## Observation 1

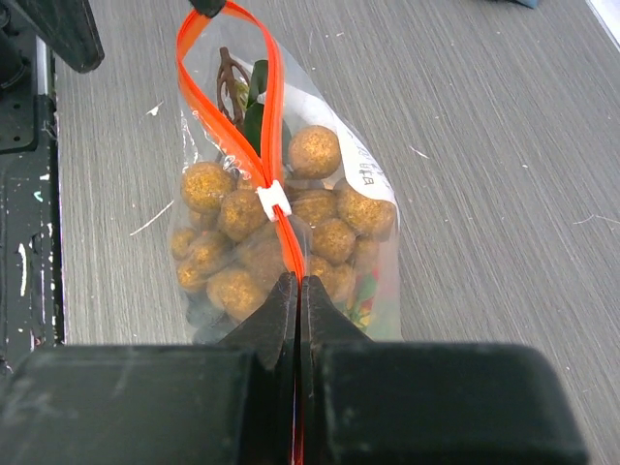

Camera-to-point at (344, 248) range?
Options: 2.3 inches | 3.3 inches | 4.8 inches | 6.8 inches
6.8 inches
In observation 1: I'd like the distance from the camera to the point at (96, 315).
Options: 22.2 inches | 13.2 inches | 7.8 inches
13.2 inches
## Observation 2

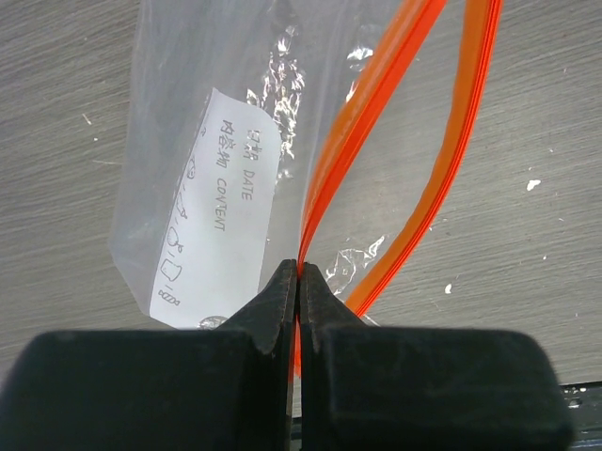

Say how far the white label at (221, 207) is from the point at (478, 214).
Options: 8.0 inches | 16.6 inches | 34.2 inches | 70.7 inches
8.0 inches
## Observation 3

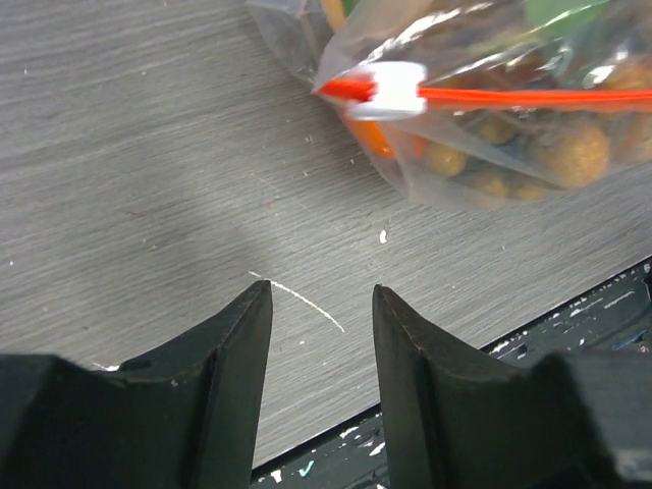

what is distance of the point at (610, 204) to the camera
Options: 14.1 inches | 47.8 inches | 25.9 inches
14.1 inches
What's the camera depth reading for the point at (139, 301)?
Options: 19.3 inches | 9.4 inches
9.4 inches
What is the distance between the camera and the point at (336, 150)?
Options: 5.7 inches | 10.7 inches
10.7 inches
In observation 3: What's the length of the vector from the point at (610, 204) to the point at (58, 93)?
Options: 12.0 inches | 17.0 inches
17.0 inches
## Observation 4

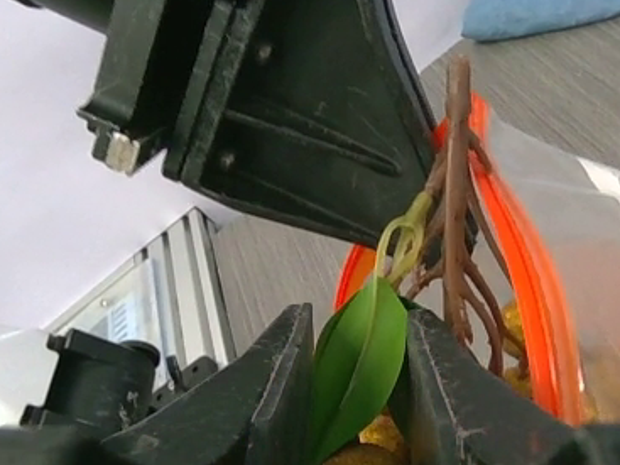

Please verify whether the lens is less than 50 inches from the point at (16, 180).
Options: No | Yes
Yes
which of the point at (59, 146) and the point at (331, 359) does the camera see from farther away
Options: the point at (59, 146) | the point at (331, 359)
the point at (59, 146)
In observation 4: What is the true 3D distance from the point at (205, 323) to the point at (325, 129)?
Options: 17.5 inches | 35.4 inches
17.5 inches
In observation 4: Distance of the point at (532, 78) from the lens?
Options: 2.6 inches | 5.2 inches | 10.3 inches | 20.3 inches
20.3 inches
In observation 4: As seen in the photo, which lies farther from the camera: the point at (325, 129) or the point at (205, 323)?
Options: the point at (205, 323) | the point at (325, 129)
the point at (205, 323)
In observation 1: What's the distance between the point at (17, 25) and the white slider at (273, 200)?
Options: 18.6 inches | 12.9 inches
18.6 inches
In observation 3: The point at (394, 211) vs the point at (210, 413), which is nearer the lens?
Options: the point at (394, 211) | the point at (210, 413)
the point at (210, 413)
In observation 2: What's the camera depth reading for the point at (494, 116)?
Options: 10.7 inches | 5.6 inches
10.7 inches
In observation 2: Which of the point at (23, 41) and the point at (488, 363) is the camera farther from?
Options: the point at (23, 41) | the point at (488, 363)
the point at (23, 41)
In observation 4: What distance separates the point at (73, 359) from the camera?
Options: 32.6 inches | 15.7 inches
15.7 inches
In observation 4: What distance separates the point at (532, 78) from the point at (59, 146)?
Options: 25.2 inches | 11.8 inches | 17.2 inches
17.2 inches
